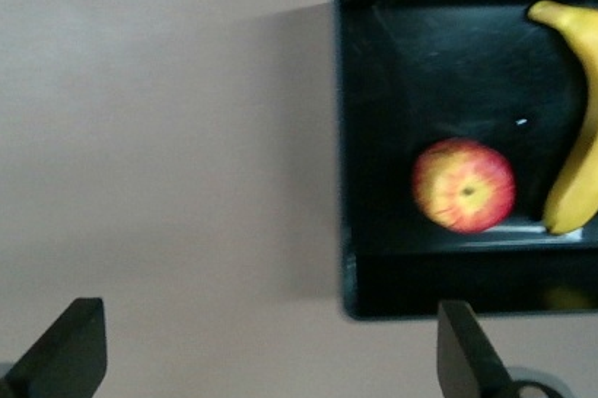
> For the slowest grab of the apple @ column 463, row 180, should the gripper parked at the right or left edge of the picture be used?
left
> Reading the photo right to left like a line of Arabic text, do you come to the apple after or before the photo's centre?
before
